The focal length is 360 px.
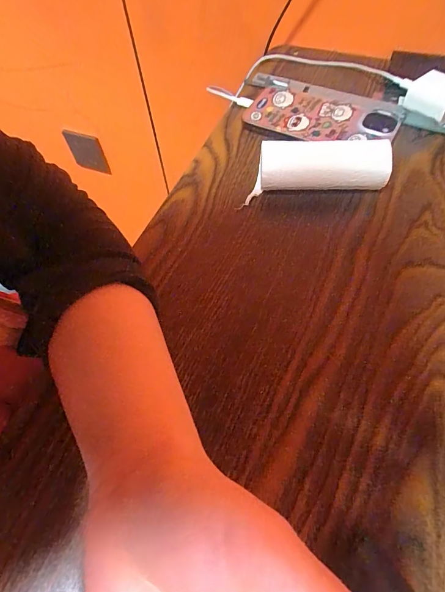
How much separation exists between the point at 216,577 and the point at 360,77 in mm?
425

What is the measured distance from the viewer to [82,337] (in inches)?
7.37

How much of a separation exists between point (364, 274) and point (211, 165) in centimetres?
17.3

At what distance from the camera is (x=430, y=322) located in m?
0.245

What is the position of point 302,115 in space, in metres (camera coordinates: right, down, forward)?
(0.075, -0.171, 0.337)

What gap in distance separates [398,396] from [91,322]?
19.0 centimetres

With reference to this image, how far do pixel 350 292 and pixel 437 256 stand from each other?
7.5cm

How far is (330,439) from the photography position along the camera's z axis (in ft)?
0.702

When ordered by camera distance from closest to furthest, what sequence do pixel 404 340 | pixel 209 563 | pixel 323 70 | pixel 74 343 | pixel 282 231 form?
pixel 209 563, pixel 74 343, pixel 404 340, pixel 282 231, pixel 323 70

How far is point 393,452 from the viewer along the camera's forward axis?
0.208 metres

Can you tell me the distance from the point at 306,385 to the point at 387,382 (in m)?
0.052

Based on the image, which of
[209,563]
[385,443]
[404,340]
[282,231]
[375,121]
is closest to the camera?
[209,563]

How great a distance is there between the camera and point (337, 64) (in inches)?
14.94

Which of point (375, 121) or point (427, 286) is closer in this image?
point (427, 286)

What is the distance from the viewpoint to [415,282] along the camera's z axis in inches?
10.31

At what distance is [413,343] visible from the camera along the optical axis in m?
0.239

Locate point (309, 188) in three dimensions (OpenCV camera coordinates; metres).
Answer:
(0.074, -0.091, 0.304)

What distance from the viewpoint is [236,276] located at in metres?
0.274

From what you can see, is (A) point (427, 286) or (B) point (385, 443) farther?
(A) point (427, 286)

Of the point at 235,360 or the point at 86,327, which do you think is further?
the point at 235,360

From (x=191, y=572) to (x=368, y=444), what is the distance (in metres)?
0.151

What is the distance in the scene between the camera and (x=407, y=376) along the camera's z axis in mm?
230

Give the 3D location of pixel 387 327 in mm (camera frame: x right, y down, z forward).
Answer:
(115, 22, 247)
